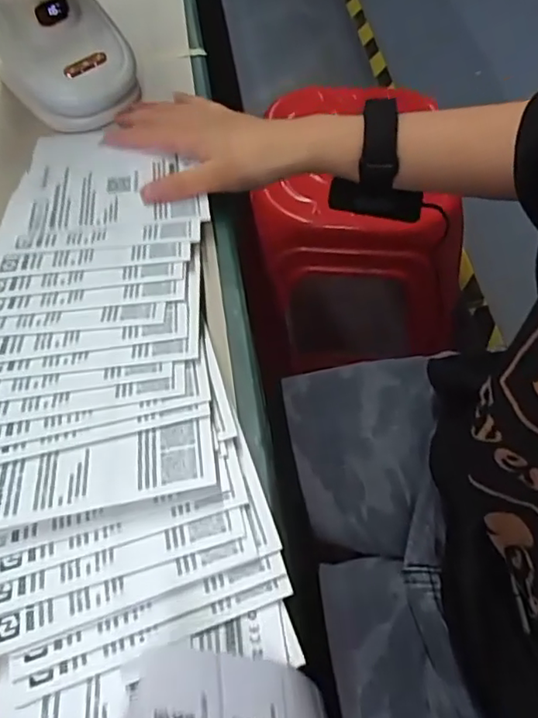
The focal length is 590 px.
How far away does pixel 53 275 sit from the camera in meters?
0.348

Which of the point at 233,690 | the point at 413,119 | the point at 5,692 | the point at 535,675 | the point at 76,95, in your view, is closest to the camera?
the point at 233,690

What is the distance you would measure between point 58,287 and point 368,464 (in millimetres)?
285

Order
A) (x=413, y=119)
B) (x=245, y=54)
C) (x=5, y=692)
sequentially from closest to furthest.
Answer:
(x=5, y=692), (x=413, y=119), (x=245, y=54)

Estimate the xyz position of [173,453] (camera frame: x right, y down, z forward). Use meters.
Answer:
(-0.045, 0.040, 0.288)

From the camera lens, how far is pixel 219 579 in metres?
0.275

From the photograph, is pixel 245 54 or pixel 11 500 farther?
pixel 245 54

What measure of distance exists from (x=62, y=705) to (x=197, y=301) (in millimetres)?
195

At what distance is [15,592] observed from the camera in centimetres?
27.5

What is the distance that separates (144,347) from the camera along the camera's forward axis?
0.319 metres

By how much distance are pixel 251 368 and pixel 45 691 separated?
17.5 cm

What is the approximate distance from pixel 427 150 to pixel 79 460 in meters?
0.279

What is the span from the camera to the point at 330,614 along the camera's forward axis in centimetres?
49.5

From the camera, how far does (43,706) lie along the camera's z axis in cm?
26.0

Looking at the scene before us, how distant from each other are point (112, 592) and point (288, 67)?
1.656 m

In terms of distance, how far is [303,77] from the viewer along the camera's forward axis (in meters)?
1.629

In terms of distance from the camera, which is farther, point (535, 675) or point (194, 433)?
point (535, 675)

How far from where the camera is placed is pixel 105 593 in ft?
0.895

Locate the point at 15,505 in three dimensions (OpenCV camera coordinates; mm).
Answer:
(-114, 62, 281)

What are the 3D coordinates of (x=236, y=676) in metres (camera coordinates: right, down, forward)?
(-0.012, 0.115, 0.240)

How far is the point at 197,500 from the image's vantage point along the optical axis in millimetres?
288

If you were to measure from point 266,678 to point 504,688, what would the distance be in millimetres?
184

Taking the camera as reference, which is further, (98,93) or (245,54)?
(245,54)
